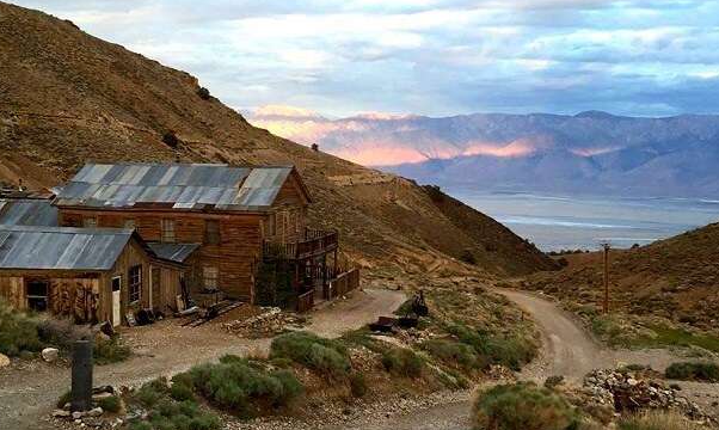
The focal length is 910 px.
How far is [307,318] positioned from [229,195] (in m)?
5.99

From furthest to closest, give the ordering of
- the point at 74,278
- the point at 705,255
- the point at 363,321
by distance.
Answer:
the point at 705,255, the point at 363,321, the point at 74,278

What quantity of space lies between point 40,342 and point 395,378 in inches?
390

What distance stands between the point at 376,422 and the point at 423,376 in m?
4.86

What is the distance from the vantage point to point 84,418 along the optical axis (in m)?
17.7

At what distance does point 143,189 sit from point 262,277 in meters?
6.53

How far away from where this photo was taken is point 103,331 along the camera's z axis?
26480 millimetres

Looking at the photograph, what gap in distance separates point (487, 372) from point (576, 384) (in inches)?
122

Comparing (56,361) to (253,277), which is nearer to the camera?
(56,361)

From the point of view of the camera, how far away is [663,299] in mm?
55548

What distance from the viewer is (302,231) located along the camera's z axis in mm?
39123

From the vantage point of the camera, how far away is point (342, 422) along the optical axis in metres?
22.1

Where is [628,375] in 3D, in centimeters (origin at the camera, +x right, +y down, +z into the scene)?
(883, 527, 2998)

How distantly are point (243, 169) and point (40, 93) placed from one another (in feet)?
144

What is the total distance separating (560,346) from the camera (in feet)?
125

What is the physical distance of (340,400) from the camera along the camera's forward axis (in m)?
23.5

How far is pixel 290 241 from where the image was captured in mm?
37462

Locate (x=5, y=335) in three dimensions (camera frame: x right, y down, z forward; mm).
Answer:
(-8940, 3031, 22745)

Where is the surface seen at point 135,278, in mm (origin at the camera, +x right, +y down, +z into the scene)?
(-7522, 2146, 30330)

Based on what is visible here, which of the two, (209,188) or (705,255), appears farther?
(705,255)

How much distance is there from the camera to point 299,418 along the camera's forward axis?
21534 mm

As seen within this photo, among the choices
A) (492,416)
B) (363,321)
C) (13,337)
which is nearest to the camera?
(492,416)

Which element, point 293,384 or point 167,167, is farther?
point 167,167
